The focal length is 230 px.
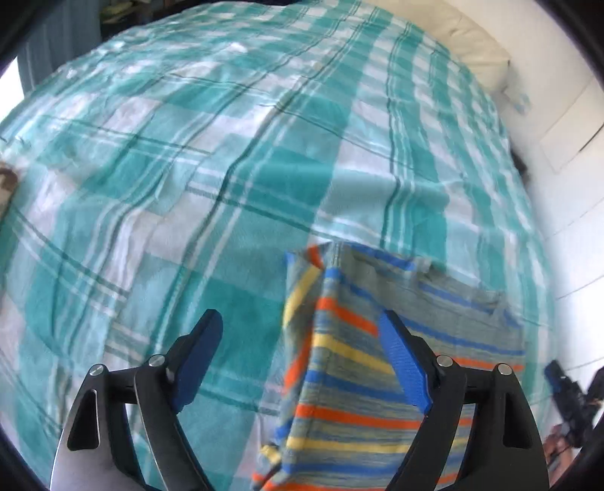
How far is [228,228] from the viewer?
0.198 metres

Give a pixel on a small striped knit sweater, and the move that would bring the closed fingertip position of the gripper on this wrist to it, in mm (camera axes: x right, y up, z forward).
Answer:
[362,378], offset (55, -75, 45)

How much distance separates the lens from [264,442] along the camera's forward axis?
139 mm

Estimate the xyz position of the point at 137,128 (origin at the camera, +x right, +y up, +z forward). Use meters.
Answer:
(-0.209, 0.159, 0.218)

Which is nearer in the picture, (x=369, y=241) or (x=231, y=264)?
(x=231, y=264)

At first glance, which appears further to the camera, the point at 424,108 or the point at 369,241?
the point at 424,108

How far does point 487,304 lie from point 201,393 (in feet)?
1.171

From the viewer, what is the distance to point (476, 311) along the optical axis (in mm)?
236

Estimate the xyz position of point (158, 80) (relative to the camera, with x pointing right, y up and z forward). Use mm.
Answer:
(-248, 300, 271)

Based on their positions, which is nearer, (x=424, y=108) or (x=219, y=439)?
(x=219, y=439)

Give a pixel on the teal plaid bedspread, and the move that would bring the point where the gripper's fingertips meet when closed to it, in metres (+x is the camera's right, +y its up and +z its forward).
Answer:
[227,189], offset (-0.070, 0.095, 0.083)

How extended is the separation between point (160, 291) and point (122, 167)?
0.510 feet

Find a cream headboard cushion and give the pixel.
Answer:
(468,42)

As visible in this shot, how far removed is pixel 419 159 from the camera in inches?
13.18

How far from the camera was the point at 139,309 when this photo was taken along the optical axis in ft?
0.500

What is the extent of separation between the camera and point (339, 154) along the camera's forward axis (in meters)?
0.274

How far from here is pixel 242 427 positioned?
0.141 metres

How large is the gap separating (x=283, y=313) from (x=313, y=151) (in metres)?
0.189

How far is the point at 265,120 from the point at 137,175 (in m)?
0.173

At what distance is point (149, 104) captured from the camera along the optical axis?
24.0 cm
